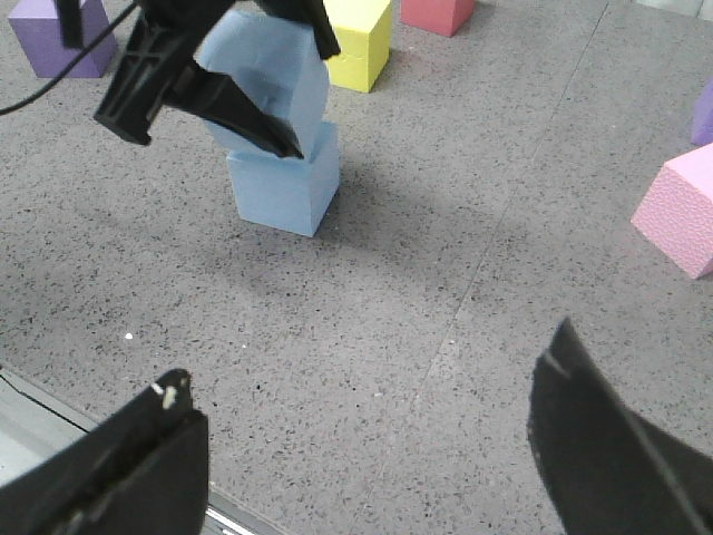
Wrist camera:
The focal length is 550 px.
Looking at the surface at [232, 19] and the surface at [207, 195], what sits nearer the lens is the surface at [232, 19].
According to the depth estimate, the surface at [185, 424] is 10.5cm from the camera.
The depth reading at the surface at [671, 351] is 34.2cm.
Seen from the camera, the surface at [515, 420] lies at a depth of 31.4cm.
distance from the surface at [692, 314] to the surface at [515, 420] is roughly 14.6cm
